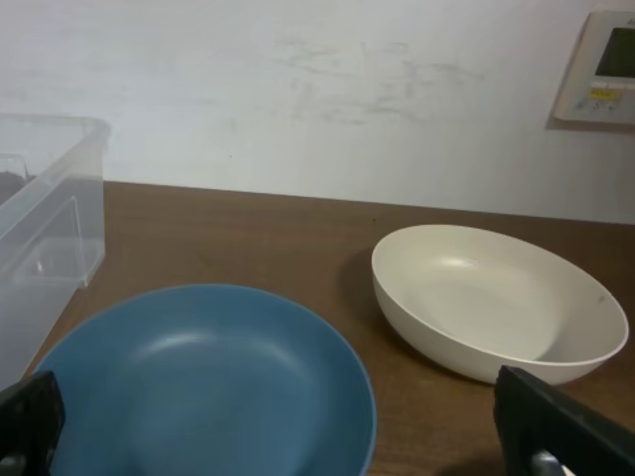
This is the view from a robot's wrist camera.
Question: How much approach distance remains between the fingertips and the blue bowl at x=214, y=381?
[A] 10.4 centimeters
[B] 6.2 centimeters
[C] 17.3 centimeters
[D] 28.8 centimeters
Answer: C

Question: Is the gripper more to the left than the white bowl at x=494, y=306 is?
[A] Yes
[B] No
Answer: A

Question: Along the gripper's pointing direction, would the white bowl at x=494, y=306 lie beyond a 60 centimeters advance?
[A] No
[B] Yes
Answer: A

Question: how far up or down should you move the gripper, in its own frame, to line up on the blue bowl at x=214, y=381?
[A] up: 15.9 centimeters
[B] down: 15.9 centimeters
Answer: B

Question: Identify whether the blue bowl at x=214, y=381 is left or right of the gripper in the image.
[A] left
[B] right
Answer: A

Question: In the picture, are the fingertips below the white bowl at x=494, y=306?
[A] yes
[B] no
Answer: A

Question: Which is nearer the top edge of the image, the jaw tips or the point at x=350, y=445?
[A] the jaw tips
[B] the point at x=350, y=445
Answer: A

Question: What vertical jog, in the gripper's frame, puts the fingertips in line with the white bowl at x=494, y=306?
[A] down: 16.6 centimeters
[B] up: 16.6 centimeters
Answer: A

